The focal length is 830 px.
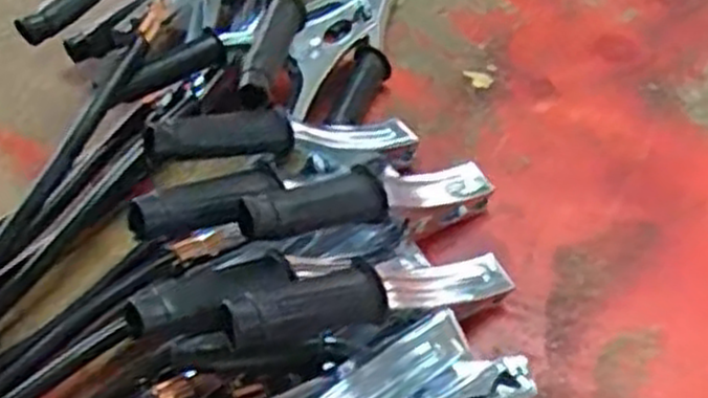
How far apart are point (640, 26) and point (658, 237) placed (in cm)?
14.6

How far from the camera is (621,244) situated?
0.398 meters

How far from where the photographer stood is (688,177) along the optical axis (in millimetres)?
422

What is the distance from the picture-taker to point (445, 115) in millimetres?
446

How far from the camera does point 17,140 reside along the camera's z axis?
431mm

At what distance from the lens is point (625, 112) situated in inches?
17.55

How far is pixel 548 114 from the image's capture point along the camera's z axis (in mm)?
447

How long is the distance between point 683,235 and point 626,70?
10.8 centimetres

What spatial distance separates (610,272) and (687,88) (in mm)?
128

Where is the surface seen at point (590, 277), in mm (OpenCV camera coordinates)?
(109, 36, 388)

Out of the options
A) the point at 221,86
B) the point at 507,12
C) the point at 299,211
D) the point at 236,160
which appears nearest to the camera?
the point at 299,211

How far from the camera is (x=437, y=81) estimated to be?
460mm

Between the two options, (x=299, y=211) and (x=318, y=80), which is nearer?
(x=299, y=211)

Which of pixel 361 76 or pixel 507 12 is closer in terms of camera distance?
pixel 361 76

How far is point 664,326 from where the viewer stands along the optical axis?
1.230 ft

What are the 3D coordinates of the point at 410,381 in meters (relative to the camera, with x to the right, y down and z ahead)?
(0.021, 0.068, 0.313)

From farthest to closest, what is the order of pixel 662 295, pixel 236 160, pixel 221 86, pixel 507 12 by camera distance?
pixel 507 12 > pixel 221 86 > pixel 662 295 > pixel 236 160

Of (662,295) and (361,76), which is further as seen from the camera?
(361,76)

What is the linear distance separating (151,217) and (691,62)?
318 millimetres

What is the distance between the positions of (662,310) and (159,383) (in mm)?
223

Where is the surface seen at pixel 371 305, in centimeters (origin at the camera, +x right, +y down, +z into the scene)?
(0.6, 4.0, 31.3)

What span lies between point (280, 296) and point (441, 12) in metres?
0.253

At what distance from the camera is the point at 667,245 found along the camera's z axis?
15.68 inches
